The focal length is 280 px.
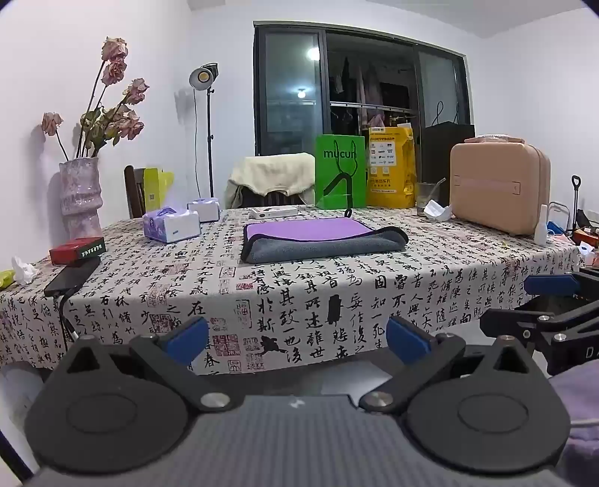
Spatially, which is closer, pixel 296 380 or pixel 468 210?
pixel 296 380

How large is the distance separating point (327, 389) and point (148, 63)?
168.1cm

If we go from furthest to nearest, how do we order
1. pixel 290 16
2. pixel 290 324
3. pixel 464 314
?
1. pixel 290 16
2. pixel 464 314
3. pixel 290 324

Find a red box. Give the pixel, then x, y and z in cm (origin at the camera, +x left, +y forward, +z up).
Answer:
[78, 250], at (44.8, 44.2, -0.1)

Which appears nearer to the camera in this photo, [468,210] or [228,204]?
[468,210]

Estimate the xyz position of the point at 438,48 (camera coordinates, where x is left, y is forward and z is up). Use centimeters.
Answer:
(-151.2, 213.9, 216.3)

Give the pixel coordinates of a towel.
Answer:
[322,240]

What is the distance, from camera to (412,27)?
203.6 centimetres

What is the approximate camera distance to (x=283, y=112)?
2.314 metres

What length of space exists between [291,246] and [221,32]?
243.8 cm

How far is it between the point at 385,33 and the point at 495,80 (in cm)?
141.8

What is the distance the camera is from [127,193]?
3.452ft

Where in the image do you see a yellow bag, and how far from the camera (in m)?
[391, 167], 0.955 m

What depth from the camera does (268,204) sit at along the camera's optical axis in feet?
5.884

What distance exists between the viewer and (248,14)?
183.7 centimetres

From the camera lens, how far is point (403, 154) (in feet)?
3.048

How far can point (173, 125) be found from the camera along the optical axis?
170.0 centimetres

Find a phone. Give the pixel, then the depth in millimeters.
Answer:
(71,275), 360 millimeters

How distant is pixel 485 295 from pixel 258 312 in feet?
1.277

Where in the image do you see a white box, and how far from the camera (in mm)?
[273,212], 842 mm

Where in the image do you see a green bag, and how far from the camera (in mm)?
[340,176], 962 mm

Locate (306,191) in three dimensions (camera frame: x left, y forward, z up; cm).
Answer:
(-5.3, 179.8, 37.9)

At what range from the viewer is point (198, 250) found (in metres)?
0.521
